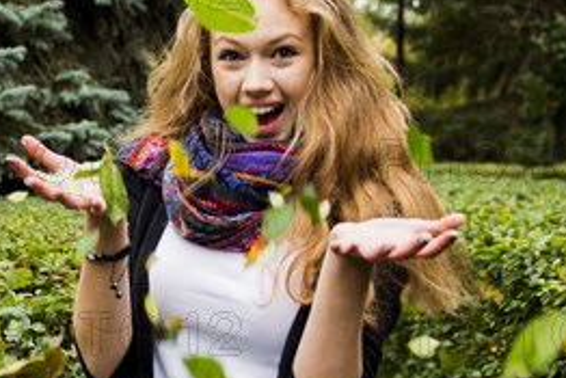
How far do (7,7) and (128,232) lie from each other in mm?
7830

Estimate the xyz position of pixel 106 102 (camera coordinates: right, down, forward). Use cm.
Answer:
(-175, -86, 1036)

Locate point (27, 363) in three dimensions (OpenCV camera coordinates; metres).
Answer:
(-0.46, 0.32, 1.85)

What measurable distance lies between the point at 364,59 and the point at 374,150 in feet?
0.65

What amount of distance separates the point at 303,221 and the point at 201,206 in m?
0.20

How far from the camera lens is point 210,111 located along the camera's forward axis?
2.29m

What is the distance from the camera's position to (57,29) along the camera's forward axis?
31.8 ft

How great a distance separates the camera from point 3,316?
253 centimetres

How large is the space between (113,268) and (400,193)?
0.58 meters

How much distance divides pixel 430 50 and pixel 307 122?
2449 cm

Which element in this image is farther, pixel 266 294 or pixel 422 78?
pixel 422 78

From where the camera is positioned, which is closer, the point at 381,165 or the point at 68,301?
the point at 381,165

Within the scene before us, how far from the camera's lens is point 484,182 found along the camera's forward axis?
11.6 metres

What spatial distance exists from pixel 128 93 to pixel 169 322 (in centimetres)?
923

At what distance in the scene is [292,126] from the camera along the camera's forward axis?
2108mm

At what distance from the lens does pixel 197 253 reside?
2041 mm

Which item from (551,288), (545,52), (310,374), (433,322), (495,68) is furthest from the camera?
(495,68)

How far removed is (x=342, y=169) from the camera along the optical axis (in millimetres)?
2075

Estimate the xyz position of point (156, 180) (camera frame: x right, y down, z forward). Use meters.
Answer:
(-0.26, -0.02, 2.16)

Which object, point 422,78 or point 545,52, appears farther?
point 422,78

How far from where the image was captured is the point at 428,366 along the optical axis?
19.4 ft

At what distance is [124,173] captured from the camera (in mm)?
2169

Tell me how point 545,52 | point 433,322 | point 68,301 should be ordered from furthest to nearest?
point 545,52 > point 433,322 > point 68,301
